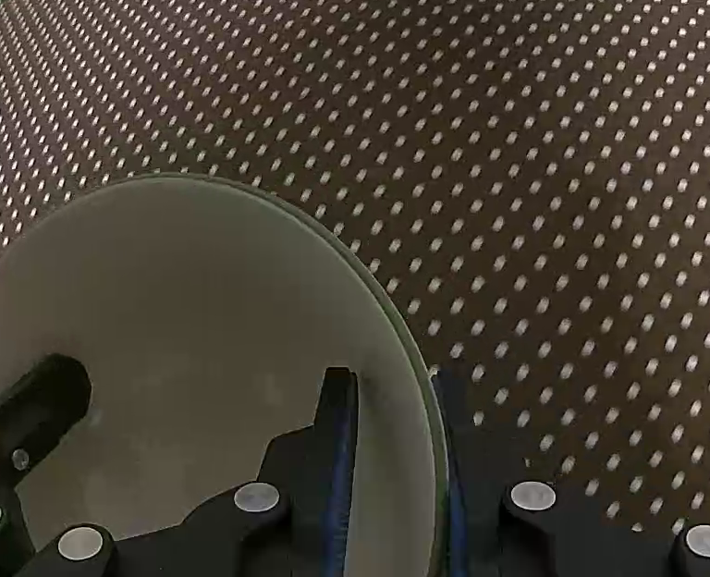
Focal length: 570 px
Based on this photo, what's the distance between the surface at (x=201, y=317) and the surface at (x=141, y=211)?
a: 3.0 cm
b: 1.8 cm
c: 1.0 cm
a
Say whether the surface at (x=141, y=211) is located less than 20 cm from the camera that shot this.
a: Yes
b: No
a
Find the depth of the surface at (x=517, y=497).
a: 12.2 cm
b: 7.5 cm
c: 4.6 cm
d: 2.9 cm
b
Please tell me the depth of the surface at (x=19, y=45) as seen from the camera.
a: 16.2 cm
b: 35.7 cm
b
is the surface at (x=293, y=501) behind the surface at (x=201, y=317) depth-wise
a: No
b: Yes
a
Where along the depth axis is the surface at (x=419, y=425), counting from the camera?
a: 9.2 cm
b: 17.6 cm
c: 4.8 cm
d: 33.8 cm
a
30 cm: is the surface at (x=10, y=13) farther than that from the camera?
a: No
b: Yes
b
